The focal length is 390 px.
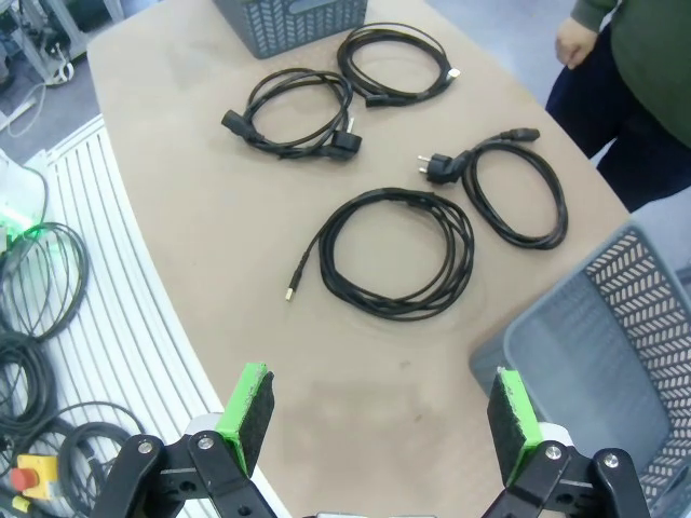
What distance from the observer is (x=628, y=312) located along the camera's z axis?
1.286 feet

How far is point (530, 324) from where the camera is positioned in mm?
415

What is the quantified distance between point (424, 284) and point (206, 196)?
284 mm

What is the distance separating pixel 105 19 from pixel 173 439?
216.7 centimetres

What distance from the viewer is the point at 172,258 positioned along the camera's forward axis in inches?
17.06

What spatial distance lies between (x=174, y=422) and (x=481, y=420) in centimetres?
41.3

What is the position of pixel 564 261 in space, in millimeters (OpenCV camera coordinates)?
(270, -6, 446)

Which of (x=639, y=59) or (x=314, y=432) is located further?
(x=639, y=59)

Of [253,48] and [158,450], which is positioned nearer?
[158,450]

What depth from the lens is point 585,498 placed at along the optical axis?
0.072m

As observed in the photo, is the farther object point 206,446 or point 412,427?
point 412,427

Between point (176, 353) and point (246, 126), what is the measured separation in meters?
0.335

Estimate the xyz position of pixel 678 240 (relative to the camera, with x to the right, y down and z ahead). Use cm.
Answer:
(158.9, -12.6, 142.4)

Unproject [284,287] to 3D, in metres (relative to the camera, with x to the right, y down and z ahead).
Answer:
(-0.072, 0.024, 0.427)

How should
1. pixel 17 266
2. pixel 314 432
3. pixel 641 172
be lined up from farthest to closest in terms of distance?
1. pixel 641 172
2. pixel 17 266
3. pixel 314 432

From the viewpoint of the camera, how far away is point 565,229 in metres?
0.453

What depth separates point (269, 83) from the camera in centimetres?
52.7

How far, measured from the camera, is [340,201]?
1.522 ft

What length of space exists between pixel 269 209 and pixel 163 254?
0.140 metres

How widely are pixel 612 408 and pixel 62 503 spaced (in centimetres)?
80.2

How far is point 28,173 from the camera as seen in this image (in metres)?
0.605

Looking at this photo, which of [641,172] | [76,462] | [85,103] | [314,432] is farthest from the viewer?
[85,103]

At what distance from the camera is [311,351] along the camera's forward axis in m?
0.405
